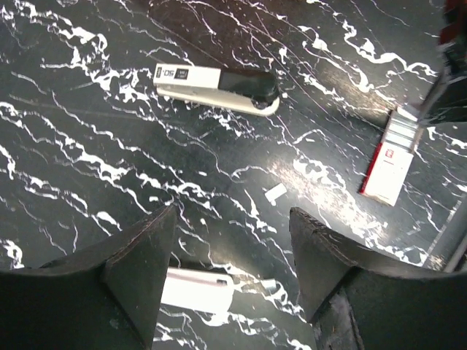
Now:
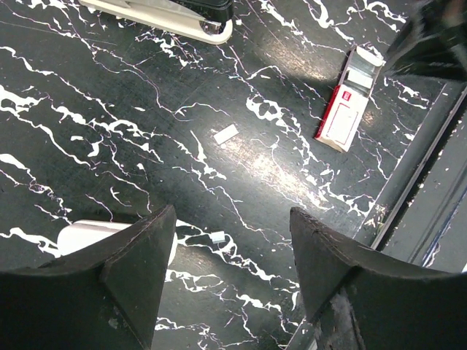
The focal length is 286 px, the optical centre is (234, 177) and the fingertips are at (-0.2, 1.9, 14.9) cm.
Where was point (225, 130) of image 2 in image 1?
[275, 188]
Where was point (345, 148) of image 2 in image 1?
[391, 202]
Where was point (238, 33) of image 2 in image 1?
[285, 105]
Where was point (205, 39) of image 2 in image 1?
[256, 113]
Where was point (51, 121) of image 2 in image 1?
[135, 186]
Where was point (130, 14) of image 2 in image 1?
[195, 99]
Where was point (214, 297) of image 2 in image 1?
[267, 340]
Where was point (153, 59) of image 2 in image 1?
[213, 132]
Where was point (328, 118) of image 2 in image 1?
[372, 174]
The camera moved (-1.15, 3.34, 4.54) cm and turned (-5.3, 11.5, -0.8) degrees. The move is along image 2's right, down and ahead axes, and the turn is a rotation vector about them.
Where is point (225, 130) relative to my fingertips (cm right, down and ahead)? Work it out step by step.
Same point in image 1: (275, 188)
Lens distortion: small
With the camera's turn undone = (275, 188) rotated by (5.3, -11.5, 0.8) degrees = (217, 162)
Shift in y = 162 − 130 = 32 px
Pixels from centre = 162 − 177 = -15 px
Depth = (focal length × move down − pixels from centre × move ahead) ÷ shift = (286 × 3.34 − (-15) × 4.54) ÷ 32 = (955.24 − (-68.1)) ÷ 32 = 1023.34 ÷ 32 = 32.0 cm
Right of the camera = (x − centre x) × depth ÷ focal length = (225 − 234) × 32.0 ÷ 286 = -1.0 cm
Down from the camera = (y − centre y) × depth ÷ focal length = (130 − 177) × 32.0 ÷ 286 = -5.3 cm
Offset = (right, down, depth) − fingertips = (-1.0, -5.3, 32.0) − (-0.2, 1.9, 14.9) = (-0.8, -7.2, 17.1) cm
Between the fingers? no
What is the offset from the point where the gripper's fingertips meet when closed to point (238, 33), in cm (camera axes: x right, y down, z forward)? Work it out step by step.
Same point in image 1: (285, 105)
Lens distortion: small
With the camera's turn undone = (285, 105) rotated by (5.3, -11.5, 0.8) degrees = (229, 78)
Shift in y = 78 − 33 = 45 px
Pixels from centre = 78 − 177 = -99 px
Depth = (focal length × move down − pixels from centre × move ahead) ÷ shift = (286 × 3.34 − (-99) × 4.54) ÷ 45 = (955.24 − (-449.46)) ÷ 45 = 1404.7 ÷ 45 = 31.2 cm
Right of the camera ≈ 0.5 cm
Down from the camera ≈ -15.9 cm
Offset = (right, down, depth) − fingertips = (0.5, -15.9, 31.2) − (-0.2, 1.9, 14.9) = (0.7, -17.8, 16.3) cm
Between the fingers? no
